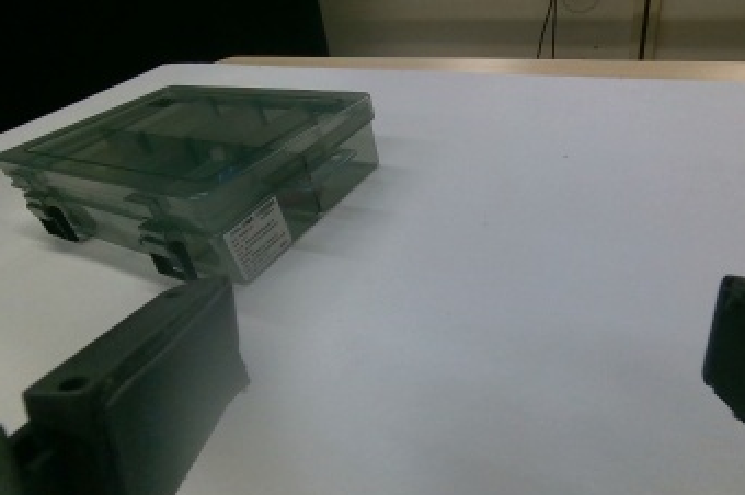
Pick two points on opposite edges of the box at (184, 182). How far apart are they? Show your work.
Real size ≈ 20.6 cm
Edge pixels: (9, 176), (350, 189)
Size in the image = √((350 − 9)² + (189 − 176)²) = 341 px
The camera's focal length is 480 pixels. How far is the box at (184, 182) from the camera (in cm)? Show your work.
Depth = focal length × real size ÷ size in the image = 480 × 20.6 ÷ 341 = 29.0 cm
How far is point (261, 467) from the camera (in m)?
0.16
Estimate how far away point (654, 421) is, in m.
0.15
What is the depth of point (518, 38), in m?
1.47
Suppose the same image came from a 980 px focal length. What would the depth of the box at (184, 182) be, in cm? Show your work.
Depth = focal length × real size ÷ size in the image = 980 × 20.6 ÷ 341 = 59.2 cm
